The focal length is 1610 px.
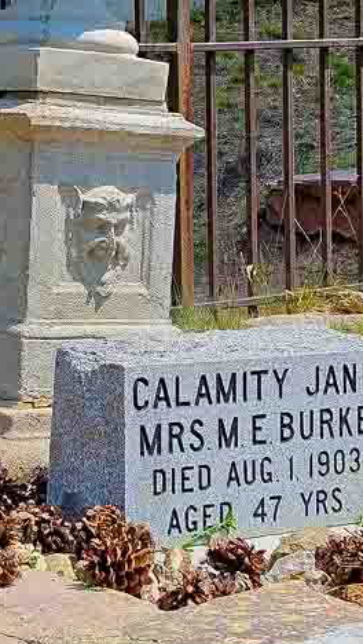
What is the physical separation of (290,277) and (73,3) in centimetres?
292

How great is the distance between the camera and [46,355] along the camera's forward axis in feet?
14.4

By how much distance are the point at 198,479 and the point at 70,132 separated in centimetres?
111

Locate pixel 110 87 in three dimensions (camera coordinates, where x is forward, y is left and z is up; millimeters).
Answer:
(4523, 200, 662)

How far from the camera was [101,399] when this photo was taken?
12.0ft

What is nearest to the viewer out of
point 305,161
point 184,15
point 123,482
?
point 123,482

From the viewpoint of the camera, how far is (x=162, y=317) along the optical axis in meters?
4.75

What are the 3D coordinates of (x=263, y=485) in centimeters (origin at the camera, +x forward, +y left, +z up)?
(389, -19, -39)

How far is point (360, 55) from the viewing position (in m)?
7.68

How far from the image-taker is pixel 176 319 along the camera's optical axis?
253 inches

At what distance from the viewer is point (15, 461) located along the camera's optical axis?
13.8 ft

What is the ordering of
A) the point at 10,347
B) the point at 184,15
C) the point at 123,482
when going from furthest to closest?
the point at 184,15 > the point at 10,347 > the point at 123,482

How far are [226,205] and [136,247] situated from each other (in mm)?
5667

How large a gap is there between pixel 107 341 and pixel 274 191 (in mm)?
5203

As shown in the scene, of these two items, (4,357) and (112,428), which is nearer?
(112,428)

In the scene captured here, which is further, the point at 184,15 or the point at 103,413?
the point at 184,15

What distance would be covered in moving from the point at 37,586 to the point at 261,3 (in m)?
10.1

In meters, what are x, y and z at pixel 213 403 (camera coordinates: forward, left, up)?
(3.78, -0.07, -0.19)

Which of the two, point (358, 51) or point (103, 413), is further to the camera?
point (358, 51)

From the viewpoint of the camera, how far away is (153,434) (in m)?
3.68

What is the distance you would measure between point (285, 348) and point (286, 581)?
2.63 feet

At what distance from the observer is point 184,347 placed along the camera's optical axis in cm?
390

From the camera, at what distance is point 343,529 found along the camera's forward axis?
13.0ft
